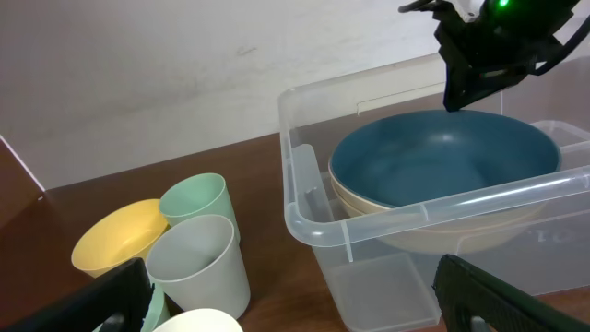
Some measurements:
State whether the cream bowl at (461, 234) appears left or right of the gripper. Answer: Going by the photo, right.
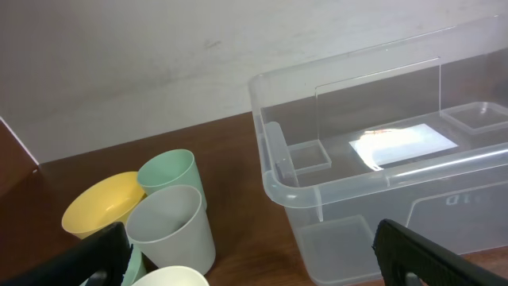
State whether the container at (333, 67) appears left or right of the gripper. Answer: Going by the photo, right.
